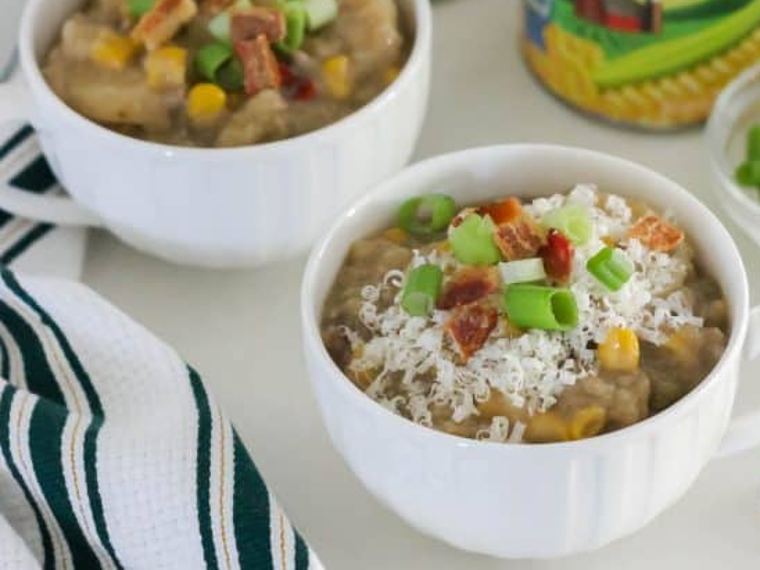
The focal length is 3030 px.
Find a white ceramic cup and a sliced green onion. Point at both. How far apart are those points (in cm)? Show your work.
White ceramic cup: pixel (563, 470), depth ≈ 69.0 cm
Sliced green onion: pixel (541, 307), depth ≈ 71.1 cm
Difference across the image ≈ 3.7 cm
Depth difference = 71.1 - 69.0 = 2.1 cm
Distance = √(difference across the image² + depth difference²) = √(3.7² + 2.1²) = 4.3 cm
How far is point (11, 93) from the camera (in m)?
0.81
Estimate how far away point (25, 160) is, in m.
0.84
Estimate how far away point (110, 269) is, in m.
0.84
